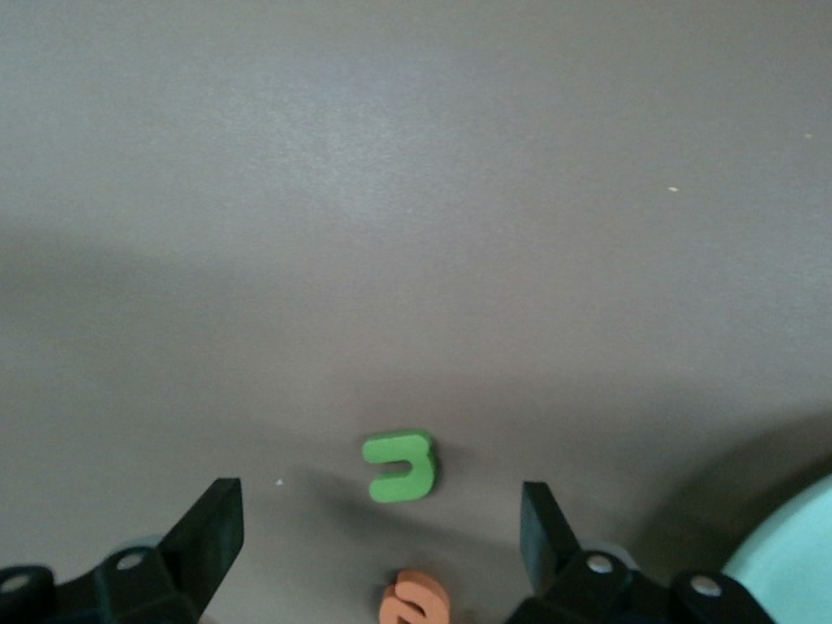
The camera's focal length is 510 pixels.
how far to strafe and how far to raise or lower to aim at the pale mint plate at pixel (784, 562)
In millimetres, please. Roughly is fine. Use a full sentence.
To face the pale mint plate at pixel (784, 562) head-on, the hand should translate 127 millimetres to the right and 18 millimetres down.
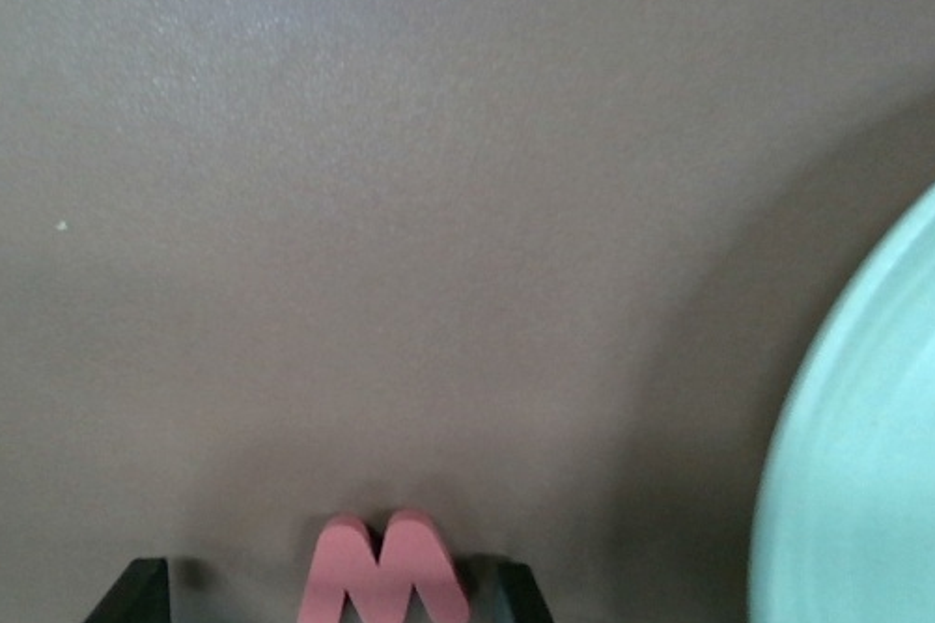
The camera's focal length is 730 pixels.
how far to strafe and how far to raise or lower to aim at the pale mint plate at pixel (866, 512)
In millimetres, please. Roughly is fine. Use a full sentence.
To face the pale mint plate at pixel (866, 512) head-on, the hand should translate 104 millimetres to the right and 28 millimetres up.
